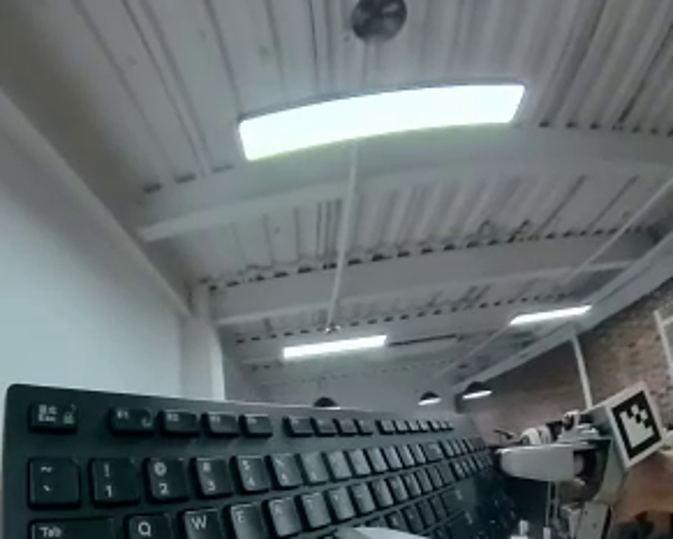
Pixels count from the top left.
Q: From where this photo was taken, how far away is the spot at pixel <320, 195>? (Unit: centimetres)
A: About 226.1 centimetres
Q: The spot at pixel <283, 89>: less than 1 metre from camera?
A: No
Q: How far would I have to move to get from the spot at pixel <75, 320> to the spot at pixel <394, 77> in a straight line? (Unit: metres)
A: About 2.126 metres
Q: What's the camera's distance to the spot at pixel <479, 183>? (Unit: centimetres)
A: About 314.2 centimetres
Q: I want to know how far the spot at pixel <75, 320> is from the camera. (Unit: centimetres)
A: About 130.2 centimetres
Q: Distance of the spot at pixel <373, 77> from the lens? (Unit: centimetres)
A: About 201.3 centimetres
